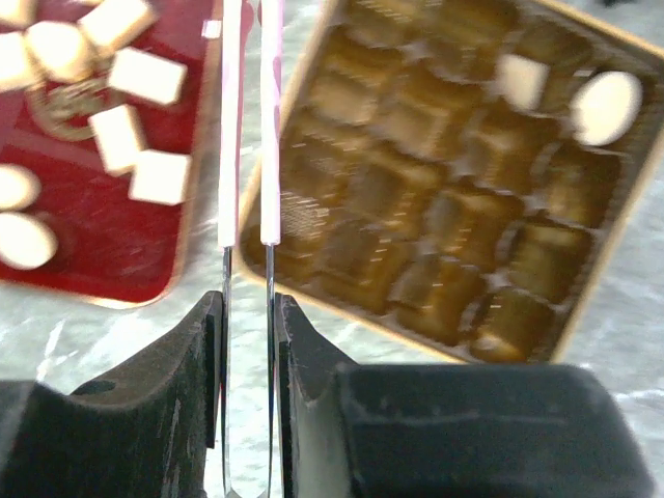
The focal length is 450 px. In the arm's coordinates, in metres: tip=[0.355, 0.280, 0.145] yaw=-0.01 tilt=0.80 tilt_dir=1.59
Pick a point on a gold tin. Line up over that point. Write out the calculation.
Gold tin: pixel (640, 176)
Where the gripper would land: (262, 273)
Error right in the image ≈ 0.190 m
Error up in the image ≈ 0.049 m
Image right, in the arm's axes = (cos(yaw), sin(yaw)) = (cos(-0.01), sin(-0.01)) = (1.000, -0.010)
Image up, in the arm's axes = (-sin(yaw), cos(yaw)) = (0.010, 1.000)
Move = error right × image right + error up × image up = 0.190 × (1.000, -0.010) + 0.049 × (0.010, 1.000) = (0.190, 0.047) m
Target = tip + move = (0.355, 0.280) + (0.190, 0.047) = (0.545, 0.327) m
Length of the move = √(0.190² + 0.047²) = 0.196 m
Already lined up (within 0.02 m)? 0.196 ≥ 0.02, so no
